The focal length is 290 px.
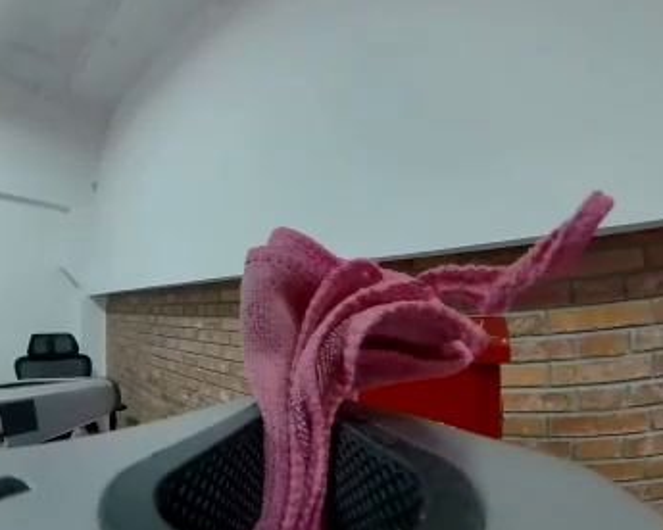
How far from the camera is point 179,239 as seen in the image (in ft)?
3.56

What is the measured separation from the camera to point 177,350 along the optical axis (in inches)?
48.92

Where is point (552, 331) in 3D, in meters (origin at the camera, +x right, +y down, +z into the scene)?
(0.495, 0.152, 0.570)

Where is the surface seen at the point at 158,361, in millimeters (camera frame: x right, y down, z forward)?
(-892, 521, 1331)

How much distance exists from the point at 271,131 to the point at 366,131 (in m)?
0.34

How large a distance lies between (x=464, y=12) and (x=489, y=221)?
1.760 ft

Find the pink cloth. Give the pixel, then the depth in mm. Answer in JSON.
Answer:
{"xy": [314, 413], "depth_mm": 86}

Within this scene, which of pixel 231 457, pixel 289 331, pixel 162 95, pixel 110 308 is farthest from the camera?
pixel 110 308

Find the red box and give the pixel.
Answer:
[460, 394]

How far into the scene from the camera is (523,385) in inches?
23.24

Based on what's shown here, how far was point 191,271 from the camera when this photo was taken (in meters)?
1.01

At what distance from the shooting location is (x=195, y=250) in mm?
1017

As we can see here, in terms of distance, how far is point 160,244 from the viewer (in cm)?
116.9

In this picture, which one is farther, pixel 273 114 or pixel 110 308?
pixel 110 308

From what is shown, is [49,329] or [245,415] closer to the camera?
[245,415]

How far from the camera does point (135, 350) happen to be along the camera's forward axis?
1494mm

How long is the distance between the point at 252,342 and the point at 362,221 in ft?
1.98

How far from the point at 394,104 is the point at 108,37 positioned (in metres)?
2.22

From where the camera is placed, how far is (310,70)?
795 millimetres
